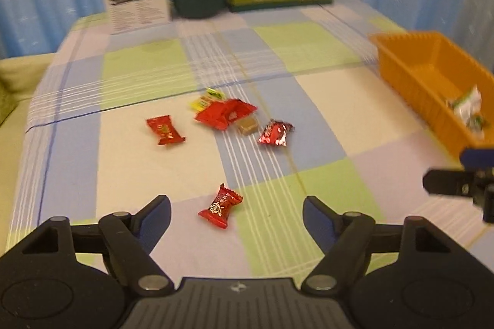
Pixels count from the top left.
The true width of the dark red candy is 30 mm.
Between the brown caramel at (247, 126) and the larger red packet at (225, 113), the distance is 31 mm.
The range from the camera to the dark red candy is 337 mm.
